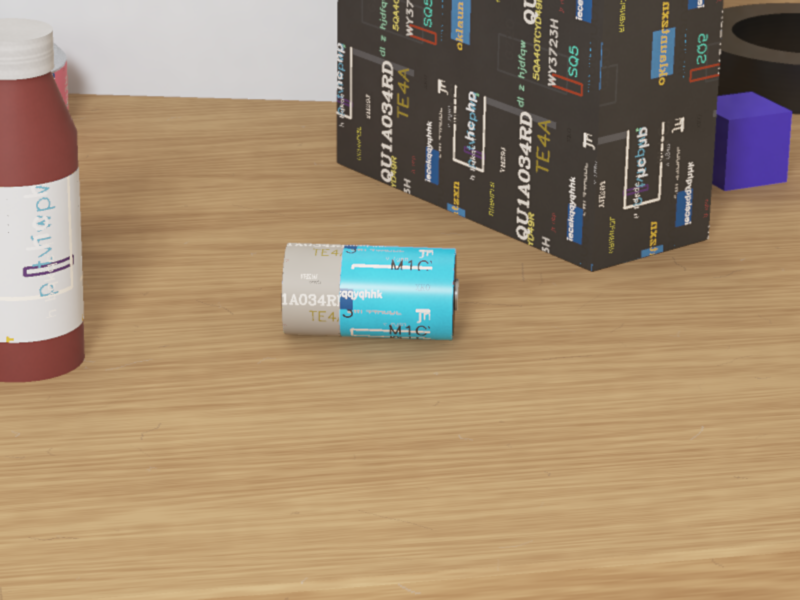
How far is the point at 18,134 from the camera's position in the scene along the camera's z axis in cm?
83.7

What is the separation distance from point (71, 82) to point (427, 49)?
0.231 m

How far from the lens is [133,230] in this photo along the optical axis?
1.012 m

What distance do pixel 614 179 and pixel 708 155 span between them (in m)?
0.050

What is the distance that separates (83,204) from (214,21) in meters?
0.165

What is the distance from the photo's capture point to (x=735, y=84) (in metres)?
1.184

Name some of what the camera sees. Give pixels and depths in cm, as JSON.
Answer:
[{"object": "battery", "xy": [369, 291], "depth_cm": 89.0}]

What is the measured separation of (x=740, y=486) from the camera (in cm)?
79.7

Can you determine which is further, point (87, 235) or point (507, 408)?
point (87, 235)

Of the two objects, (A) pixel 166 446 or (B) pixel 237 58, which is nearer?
(A) pixel 166 446

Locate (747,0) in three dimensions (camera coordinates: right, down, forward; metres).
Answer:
(0.189, -0.163, 1.370)

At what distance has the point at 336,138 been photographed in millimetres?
1091

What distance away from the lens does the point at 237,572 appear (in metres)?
0.738

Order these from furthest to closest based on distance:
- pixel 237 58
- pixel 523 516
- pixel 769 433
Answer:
pixel 237 58 → pixel 769 433 → pixel 523 516

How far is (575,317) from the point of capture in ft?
3.053

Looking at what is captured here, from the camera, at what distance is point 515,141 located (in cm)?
99.4

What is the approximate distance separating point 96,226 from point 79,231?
149 millimetres

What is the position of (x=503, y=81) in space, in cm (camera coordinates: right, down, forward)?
(4.1, -8.6, 99.2)
